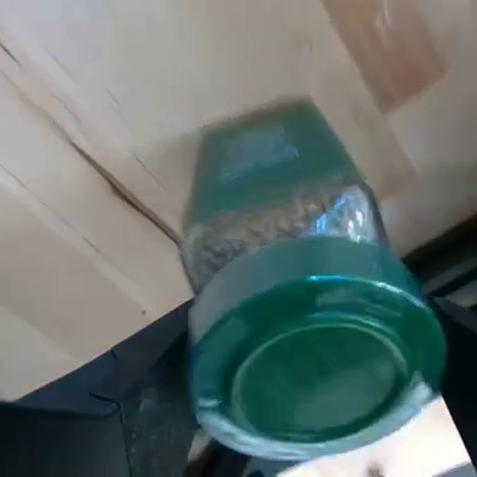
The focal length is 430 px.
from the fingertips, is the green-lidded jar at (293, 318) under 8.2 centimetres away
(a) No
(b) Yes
b
